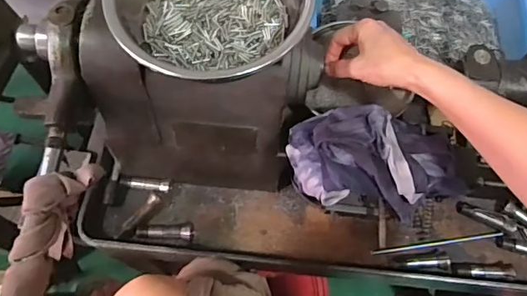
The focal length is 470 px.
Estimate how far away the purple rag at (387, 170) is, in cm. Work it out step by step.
Opposite edges: (286, 149), (466, 186)
Actual span ≈ 19.0 cm
Span in the image = sqrt((466 - 286)^2 + (186 - 149)^2) = 184 px
Depth = focal length * actual span / span in the image = 470 * 19.0 / 184 = 48.5 cm
